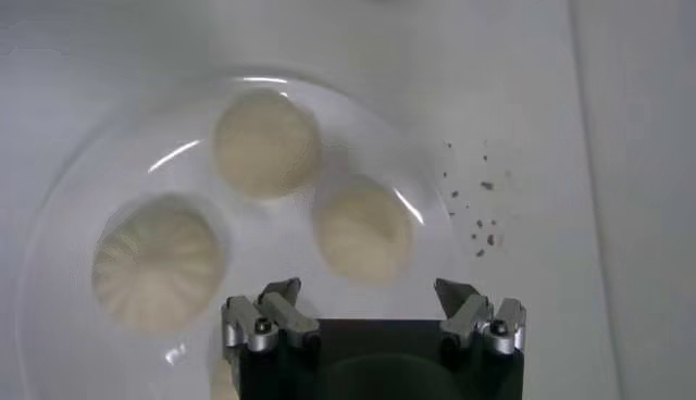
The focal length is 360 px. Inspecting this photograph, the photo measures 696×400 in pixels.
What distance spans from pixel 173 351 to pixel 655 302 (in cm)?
45.5

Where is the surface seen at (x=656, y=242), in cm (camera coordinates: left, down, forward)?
(-31.1, 4.2, 36.0)

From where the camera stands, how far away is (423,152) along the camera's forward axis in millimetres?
308

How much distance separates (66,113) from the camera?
255 millimetres

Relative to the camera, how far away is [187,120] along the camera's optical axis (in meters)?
0.262

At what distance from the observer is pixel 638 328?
378 millimetres

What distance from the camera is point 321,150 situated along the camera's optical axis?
296mm

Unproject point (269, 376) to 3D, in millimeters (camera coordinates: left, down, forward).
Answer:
(31, 65, 131)

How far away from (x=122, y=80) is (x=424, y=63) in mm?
258

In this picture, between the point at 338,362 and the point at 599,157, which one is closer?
the point at 338,362

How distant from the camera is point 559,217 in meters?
0.370

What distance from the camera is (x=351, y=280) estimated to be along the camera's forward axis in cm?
30.0

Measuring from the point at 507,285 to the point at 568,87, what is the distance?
0.229 metres

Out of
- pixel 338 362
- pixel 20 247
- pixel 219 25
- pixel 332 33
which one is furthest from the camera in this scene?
pixel 332 33

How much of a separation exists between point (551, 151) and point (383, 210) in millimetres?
205

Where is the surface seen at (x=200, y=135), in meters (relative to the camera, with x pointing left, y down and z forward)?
(0.114, -0.050, 0.268)

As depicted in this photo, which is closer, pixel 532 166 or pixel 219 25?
pixel 219 25

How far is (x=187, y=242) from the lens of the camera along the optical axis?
25.3cm

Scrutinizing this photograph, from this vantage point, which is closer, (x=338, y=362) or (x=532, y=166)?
(x=338, y=362)

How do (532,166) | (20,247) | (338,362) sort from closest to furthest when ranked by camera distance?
(338,362), (20,247), (532,166)

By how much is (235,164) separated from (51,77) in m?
0.141

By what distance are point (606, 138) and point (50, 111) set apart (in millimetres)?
523

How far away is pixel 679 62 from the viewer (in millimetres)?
346
